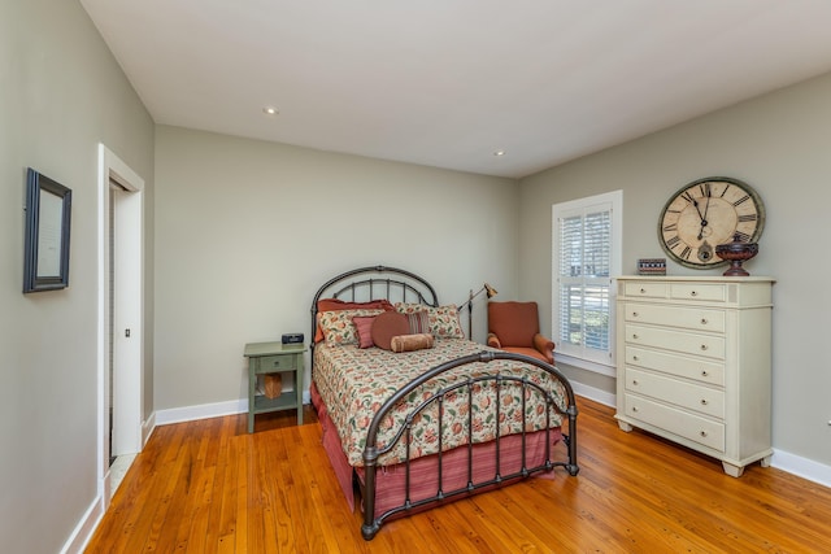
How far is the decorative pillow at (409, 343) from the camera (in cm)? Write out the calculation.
Endpoints: (390, 345), (433, 340)
True span ≈ 38.0 cm
Span in pixels = sqrt((433 - 390)^2 + (345 - 340)^2) = 43 px
Focal length ≈ 360 px
Depth = focal length * true span / span in pixels = 360 * 38.0 / 43 = 318.1 cm
